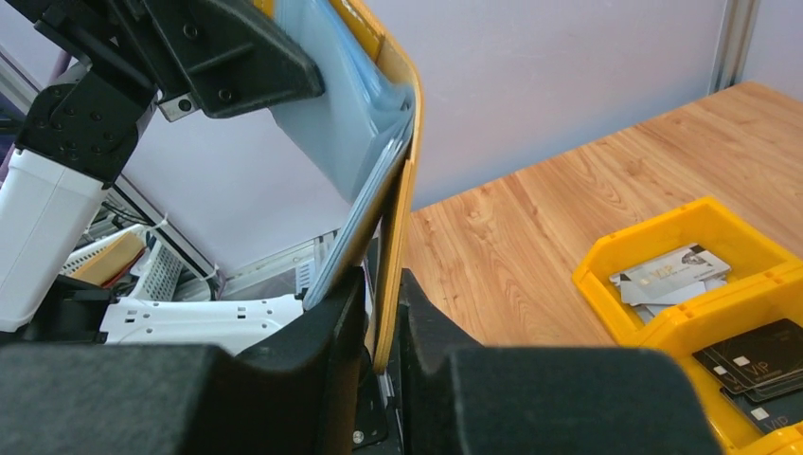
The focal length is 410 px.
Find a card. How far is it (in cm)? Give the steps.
Position in the image: (759, 355)
Endpoints: (751, 331), (769, 380)
Span in the image = √((769 − 751)² + (380 − 331)²) = 52 px
Physical span ≈ 5.0 cm
Distance = focal length × physical span ÷ span in the image = 410 × 5.0 ÷ 52 = 39.4 cm
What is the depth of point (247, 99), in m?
0.188
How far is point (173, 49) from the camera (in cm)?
18.0
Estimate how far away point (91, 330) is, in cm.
38.3
